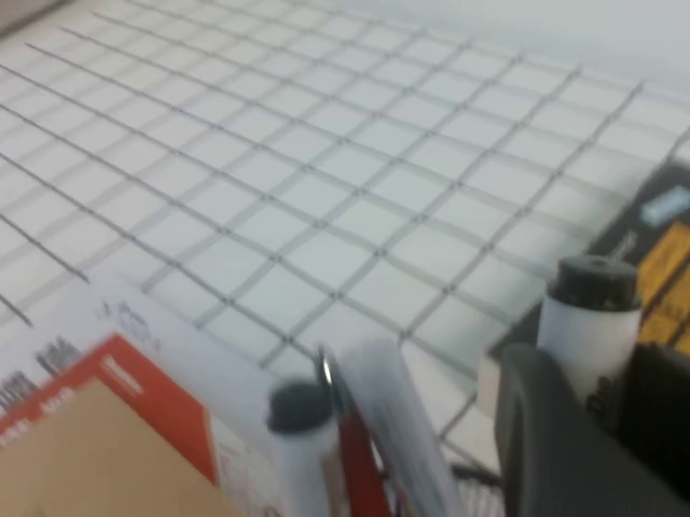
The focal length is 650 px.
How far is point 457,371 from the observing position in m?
0.313

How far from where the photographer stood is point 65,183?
453 mm

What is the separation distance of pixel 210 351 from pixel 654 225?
23.0 cm

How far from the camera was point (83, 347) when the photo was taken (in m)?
0.334

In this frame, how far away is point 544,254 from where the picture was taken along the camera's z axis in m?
0.362

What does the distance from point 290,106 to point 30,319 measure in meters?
0.245

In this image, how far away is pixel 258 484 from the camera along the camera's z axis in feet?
0.861

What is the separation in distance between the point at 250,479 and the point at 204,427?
0.033 m

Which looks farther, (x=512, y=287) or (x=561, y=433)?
(x=512, y=287)

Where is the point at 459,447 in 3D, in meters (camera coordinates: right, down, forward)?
(0.054, 0.080, 0.286)

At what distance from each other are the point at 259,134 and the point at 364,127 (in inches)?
3.03

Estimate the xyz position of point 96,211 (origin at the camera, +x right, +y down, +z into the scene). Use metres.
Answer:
(-0.156, -0.035, 0.427)

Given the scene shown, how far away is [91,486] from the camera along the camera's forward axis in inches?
10.17

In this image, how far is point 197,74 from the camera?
549mm

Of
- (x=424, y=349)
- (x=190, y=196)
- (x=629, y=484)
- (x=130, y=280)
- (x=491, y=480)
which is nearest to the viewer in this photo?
(x=629, y=484)

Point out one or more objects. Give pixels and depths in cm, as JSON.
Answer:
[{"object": "white pen", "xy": [588, 324], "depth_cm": 10.6}]

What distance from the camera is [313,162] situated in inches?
17.55

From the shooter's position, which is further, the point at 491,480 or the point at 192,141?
the point at 192,141
